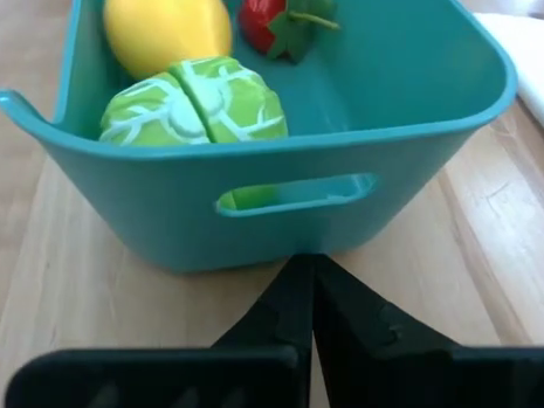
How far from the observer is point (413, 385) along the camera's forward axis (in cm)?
4.4

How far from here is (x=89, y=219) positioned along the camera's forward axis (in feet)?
0.382

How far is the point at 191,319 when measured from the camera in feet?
0.339

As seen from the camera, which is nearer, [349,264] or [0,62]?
[349,264]

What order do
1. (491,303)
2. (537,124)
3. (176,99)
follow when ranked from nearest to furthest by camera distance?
1. (176,99)
2. (491,303)
3. (537,124)

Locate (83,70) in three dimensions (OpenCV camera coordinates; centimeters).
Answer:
(-4.9, -3.4, 9.8)

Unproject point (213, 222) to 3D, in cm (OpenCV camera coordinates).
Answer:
(-1.3, 0.4, 8.5)

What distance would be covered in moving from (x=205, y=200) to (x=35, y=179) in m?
0.078

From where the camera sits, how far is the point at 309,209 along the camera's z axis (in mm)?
89

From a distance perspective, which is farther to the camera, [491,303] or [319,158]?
[491,303]

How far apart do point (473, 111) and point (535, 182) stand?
88mm

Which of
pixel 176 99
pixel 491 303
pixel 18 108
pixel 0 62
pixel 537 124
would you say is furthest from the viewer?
pixel 537 124

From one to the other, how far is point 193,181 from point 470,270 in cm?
10.3

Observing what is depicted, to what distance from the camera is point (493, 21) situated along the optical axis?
9.41 inches

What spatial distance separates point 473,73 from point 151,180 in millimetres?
87

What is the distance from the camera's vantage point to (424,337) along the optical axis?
0.061m

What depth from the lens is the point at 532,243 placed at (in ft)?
0.451

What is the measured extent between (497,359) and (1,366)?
0.103 m

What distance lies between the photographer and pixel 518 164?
165 mm

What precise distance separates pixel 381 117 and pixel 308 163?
3.04 inches

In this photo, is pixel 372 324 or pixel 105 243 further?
pixel 105 243

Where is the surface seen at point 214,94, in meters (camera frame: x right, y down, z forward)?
(-0.015, -0.029, 0.101)

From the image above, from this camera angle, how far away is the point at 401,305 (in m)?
0.115
